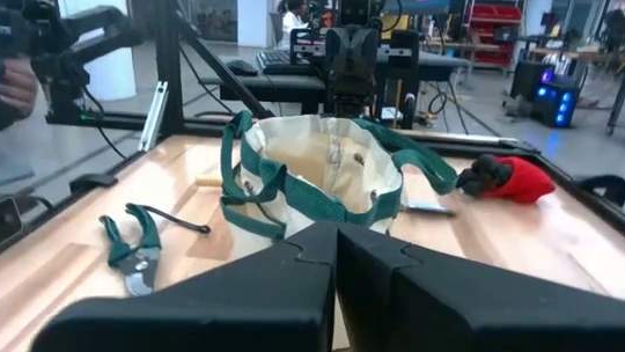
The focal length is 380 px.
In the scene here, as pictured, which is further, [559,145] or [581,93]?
[581,93]

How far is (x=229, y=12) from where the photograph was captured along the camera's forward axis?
4.212 m

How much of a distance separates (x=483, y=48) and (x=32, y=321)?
5172 mm

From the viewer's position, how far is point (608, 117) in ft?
14.151

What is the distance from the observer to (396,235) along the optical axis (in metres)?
0.466

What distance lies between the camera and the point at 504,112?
178.63 inches

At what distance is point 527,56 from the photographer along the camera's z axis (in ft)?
14.811

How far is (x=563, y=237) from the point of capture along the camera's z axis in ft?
1.609

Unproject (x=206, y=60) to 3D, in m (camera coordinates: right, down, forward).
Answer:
(-0.205, -0.223, 0.721)

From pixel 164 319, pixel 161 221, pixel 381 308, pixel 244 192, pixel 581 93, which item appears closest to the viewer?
pixel 164 319

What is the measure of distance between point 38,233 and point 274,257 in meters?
0.458

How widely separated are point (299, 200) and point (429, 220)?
1.001ft

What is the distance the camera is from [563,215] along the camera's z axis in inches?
21.52

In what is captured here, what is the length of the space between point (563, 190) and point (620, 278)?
245 millimetres

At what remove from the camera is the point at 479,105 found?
4731 mm

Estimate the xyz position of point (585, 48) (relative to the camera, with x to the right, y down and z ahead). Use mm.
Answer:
(2937, -1379, 4149)

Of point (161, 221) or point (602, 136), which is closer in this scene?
point (161, 221)
